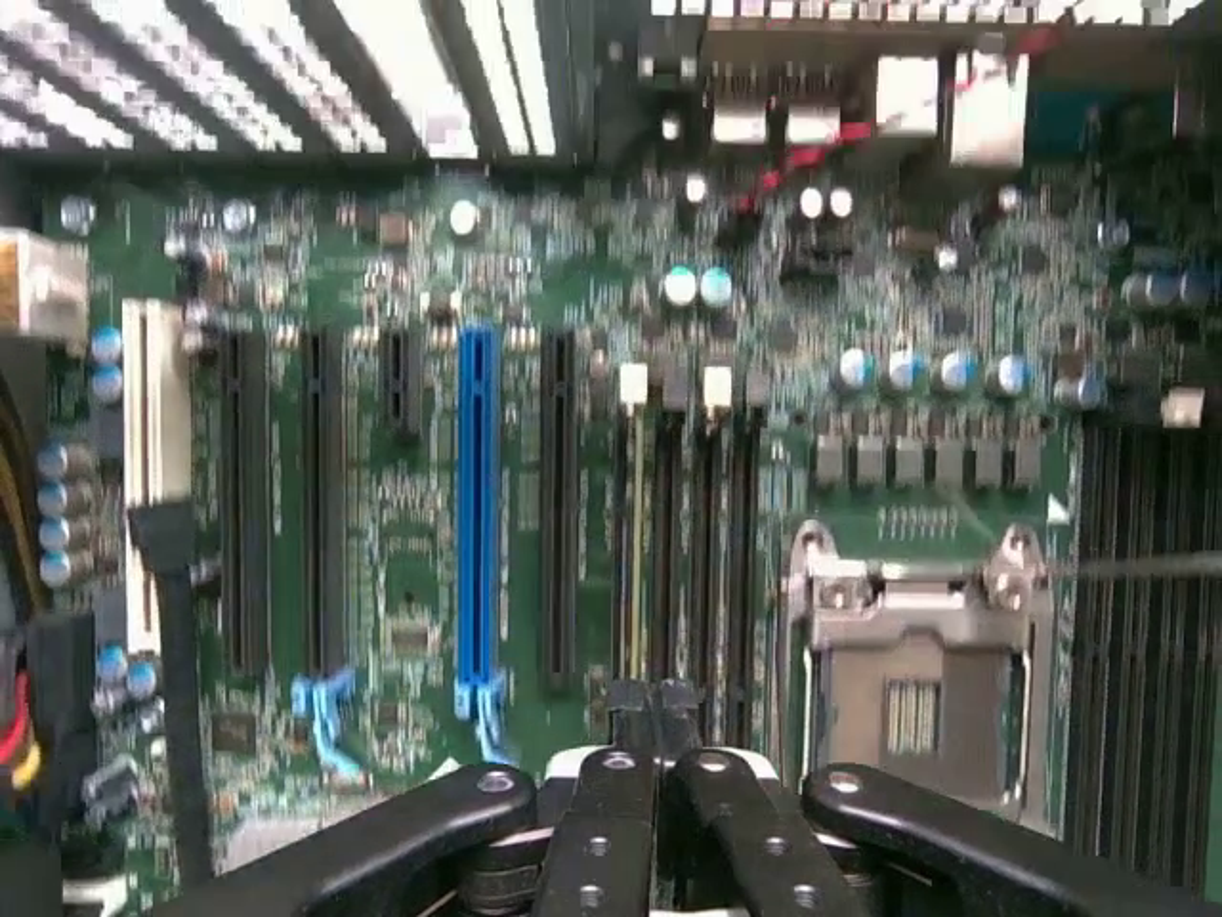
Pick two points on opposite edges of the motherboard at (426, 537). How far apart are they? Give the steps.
Physical size ≈ 27.1 cm
Edges: (45, 543), (1074, 528)
Size in pixels = √((1074 − 45)² + (543 − 528)²) = 1029 px
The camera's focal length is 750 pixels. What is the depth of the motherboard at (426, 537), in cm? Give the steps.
Depth = focal length × physical size / size in pixels = 750 × 27.1 / 1029 = 19.8 cm
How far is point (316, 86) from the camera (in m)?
0.15
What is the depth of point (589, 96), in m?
0.16
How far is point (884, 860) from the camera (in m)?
0.10
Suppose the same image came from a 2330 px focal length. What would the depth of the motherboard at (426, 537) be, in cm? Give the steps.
Depth = focal length × physical size / size in pixels = 2330 × 27.1 / 1029 = 61.4 cm
